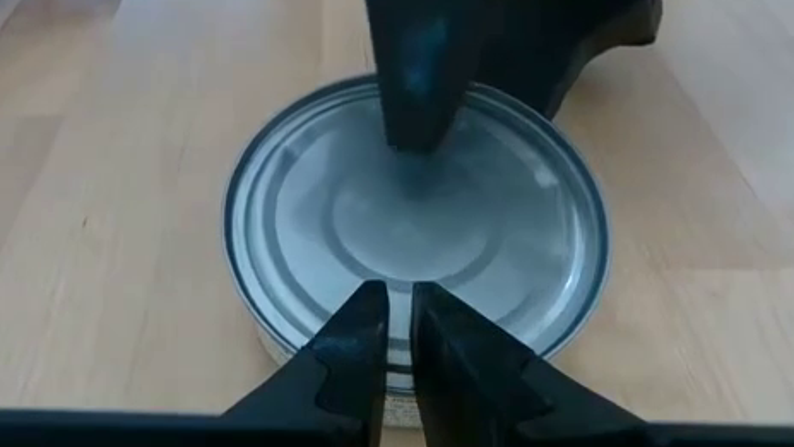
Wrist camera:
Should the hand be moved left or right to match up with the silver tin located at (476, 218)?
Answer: Right
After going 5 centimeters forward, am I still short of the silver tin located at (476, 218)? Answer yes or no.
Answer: No
